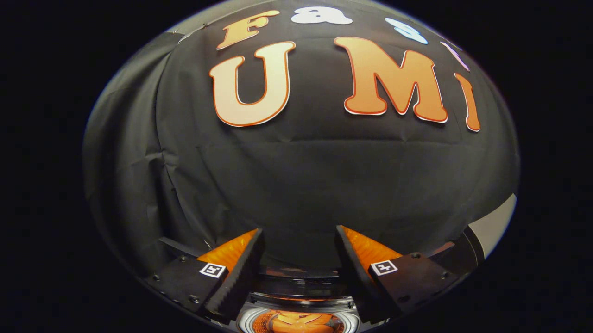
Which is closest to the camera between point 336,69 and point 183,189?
Point 336,69.
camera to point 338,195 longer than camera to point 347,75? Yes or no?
Yes.
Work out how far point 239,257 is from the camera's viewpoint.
0.08 m.
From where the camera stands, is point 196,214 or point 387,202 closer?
Point 387,202.
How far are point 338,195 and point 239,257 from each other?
0.34 m.
